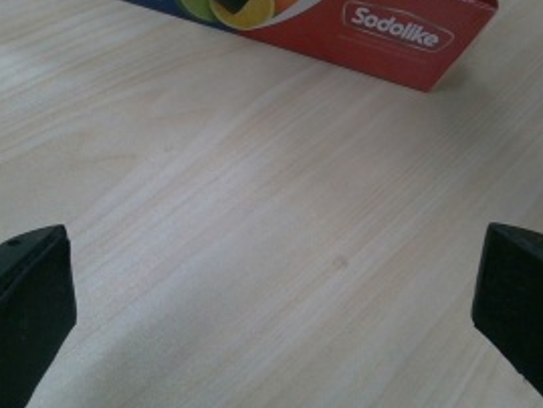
If you measured straight from the spot at (x=416, y=344) to the spot at (x=402, y=344) with a ruler, what would you get? In cm, please. Answer: 0.6 cm.
Which lies at a shorter distance from the camera: the spot at (x=362, y=178) or the spot at (x=291, y=261)? Answer: The spot at (x=291, y=261).
Do you think the spot at (x=489, y=374) or the spot at (x=172, y=27) is closer to the camera? Answer: The spot at (x=489, y=374).
